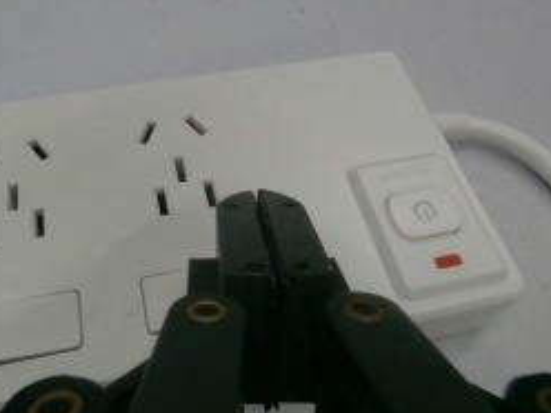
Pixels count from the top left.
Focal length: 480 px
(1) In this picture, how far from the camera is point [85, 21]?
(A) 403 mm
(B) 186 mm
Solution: (B) 186 mm
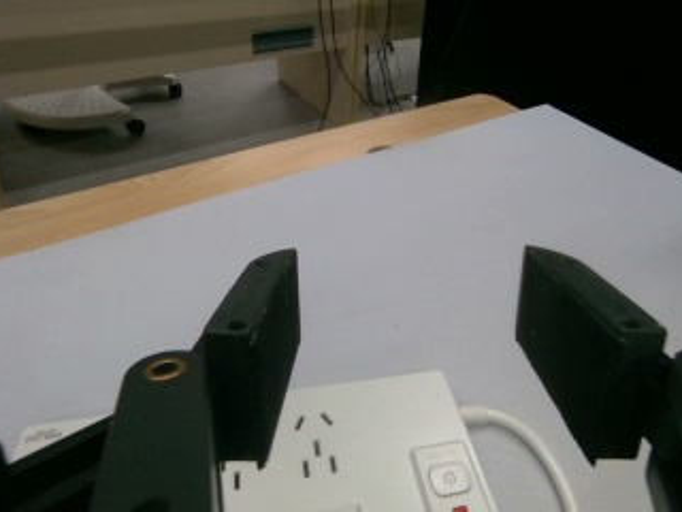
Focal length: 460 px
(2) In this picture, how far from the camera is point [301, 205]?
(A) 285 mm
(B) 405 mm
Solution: (B) 405 mm
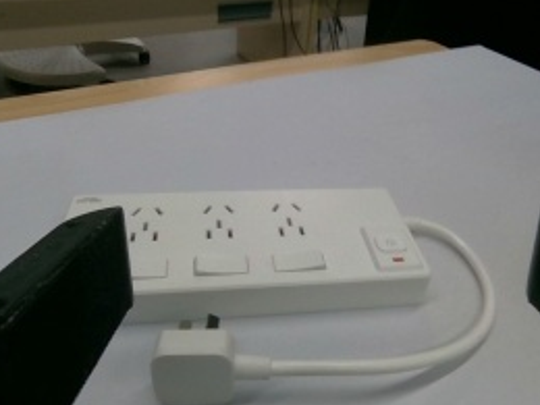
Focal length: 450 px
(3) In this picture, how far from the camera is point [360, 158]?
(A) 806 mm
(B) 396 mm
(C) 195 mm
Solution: (B) 396 mm
